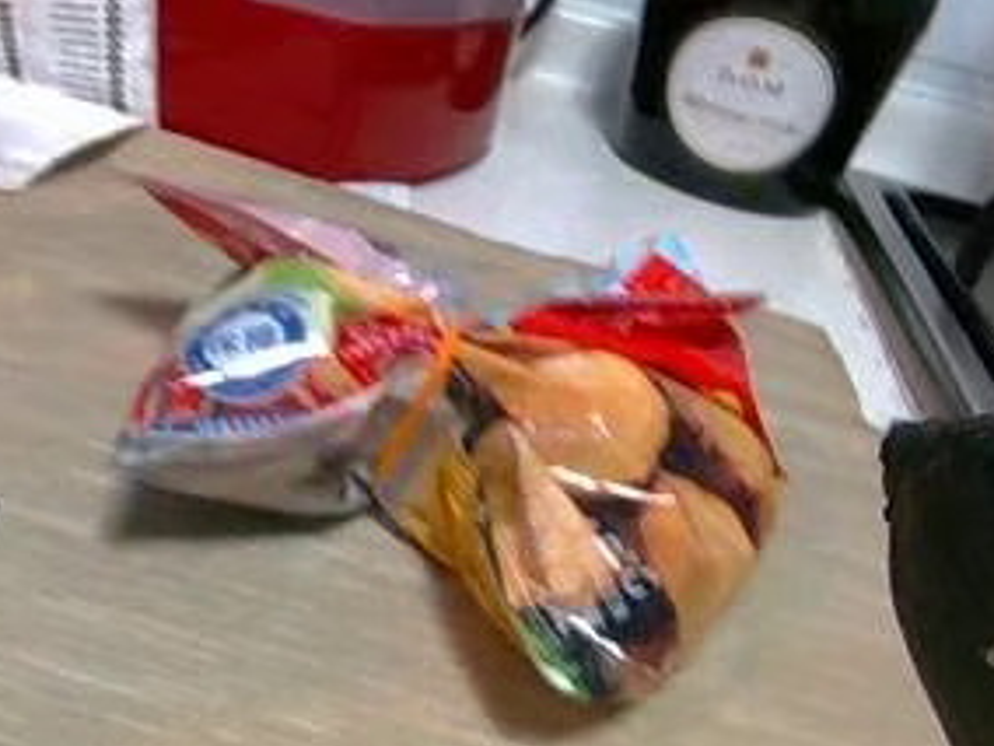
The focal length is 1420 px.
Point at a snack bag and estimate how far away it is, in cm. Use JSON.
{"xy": [572, 450], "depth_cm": 22.2}
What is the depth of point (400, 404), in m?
0.234
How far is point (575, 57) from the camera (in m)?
0.586
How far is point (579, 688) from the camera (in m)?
0.197
